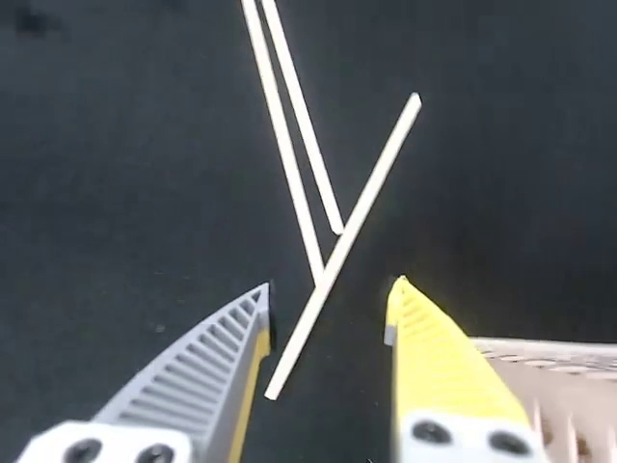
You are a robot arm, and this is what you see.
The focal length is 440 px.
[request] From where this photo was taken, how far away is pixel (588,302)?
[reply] 27.9 cm
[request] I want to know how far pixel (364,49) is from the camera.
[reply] 27.8 cm
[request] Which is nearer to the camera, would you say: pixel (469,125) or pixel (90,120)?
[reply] pixel (90,120)
